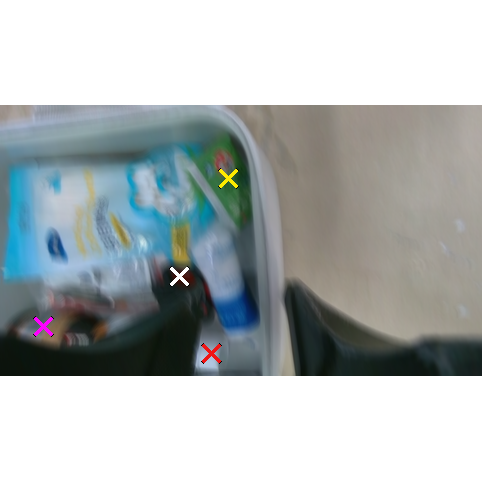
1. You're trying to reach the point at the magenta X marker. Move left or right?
Left.
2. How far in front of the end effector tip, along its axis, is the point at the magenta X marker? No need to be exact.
Roughly 2 cm.
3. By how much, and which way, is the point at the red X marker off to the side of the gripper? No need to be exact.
Left: 3 cm.
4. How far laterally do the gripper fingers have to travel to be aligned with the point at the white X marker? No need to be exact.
Left: 6 cm.
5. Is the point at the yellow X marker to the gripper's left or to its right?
Left.
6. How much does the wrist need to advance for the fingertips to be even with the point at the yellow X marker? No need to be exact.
Roughly 7 cm.
